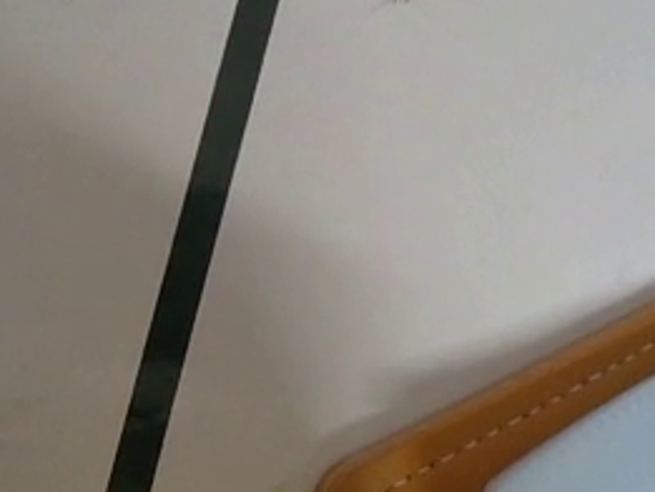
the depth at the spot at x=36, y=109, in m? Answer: 0.082 m.
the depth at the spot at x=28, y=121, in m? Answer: 0.081 m.
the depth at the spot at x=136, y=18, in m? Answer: 0.086 m.
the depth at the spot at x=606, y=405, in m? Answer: 0.106 m.
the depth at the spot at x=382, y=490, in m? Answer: 0.096 m.
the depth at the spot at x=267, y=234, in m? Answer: 0.092 m.
